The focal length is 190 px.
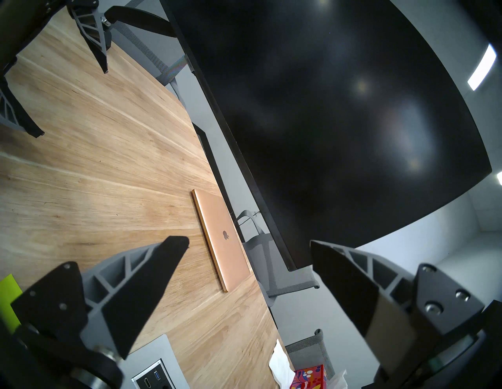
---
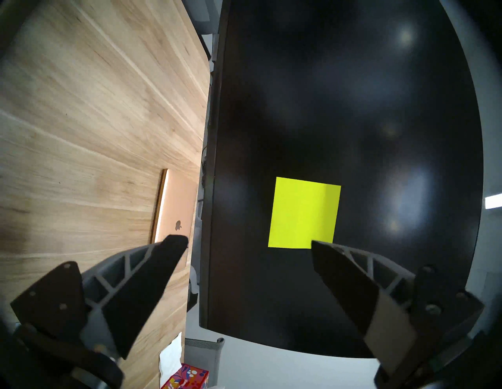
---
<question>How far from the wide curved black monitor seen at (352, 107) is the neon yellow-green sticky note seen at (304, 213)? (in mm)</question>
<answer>About 133 mm</answer>
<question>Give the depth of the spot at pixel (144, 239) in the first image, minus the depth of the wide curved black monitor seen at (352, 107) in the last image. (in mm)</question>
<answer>124 mm</answer>
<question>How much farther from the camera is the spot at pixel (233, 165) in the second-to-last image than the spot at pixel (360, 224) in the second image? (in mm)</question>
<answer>2520 mm</answer>
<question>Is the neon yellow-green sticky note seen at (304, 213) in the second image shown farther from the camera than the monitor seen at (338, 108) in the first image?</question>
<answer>No</answer>
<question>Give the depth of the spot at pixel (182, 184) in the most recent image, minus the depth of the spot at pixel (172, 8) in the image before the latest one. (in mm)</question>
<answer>233 mm</answer>
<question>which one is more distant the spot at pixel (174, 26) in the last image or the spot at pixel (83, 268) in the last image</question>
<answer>The spot at pixel (174, 26) in the last image</answer>
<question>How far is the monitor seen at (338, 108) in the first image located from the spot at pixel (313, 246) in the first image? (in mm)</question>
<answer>About 228 mm</answer>
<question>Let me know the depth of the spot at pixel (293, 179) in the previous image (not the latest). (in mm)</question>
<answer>About 280 mm</answer>
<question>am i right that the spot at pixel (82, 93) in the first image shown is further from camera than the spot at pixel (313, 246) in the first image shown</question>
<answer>Yes</answer>
